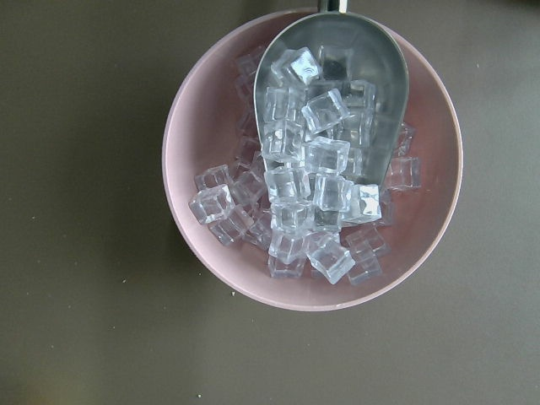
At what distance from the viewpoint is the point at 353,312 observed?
0.362 metres

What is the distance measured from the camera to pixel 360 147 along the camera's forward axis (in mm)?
267

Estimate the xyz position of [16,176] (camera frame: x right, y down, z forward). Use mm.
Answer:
(-226, -22, 345)

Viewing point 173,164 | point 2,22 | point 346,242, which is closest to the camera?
point 173,164

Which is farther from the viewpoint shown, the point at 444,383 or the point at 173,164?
the point at 444,383

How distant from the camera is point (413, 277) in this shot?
0.363m

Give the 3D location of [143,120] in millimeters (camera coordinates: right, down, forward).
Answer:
(-114, -72, 348)

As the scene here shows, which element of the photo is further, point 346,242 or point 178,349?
point 178,349

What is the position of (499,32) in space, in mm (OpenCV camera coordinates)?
(211, -156, 358)

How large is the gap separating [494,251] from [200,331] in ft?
0.929

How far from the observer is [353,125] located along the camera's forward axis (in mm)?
261

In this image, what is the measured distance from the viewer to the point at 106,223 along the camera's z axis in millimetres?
350

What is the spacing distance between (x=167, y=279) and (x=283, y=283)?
4.72 inches

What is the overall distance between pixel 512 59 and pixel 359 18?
8.30 inches

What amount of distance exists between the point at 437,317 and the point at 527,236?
0.114 m

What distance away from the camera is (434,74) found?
0.842 ft

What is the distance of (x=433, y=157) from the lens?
28.6 cm

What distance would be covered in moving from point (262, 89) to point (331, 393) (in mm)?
281

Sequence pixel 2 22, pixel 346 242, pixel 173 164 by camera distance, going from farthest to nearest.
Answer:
pixel 2 22, pixel 346 242, pixel 173 164

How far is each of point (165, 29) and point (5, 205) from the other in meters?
0.212

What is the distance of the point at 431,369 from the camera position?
367 millimetres

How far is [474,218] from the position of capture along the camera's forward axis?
0.363 meters

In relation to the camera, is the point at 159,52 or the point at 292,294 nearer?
the point at 292,294
